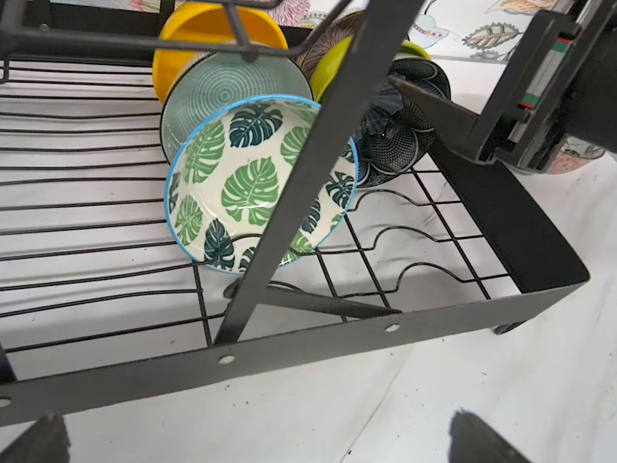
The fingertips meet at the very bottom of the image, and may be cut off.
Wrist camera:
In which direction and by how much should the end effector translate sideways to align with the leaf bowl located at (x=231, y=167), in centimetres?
Close to 1.6 cm to the left.
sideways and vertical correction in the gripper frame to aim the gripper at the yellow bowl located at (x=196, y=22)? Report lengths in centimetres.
You'd move 4.1 cm to the left and 7.5 cm up.
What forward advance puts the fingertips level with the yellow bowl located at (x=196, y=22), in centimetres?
25.0 cm forward.
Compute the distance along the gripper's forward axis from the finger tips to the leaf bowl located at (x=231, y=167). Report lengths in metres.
0.200 m along the approach axis.
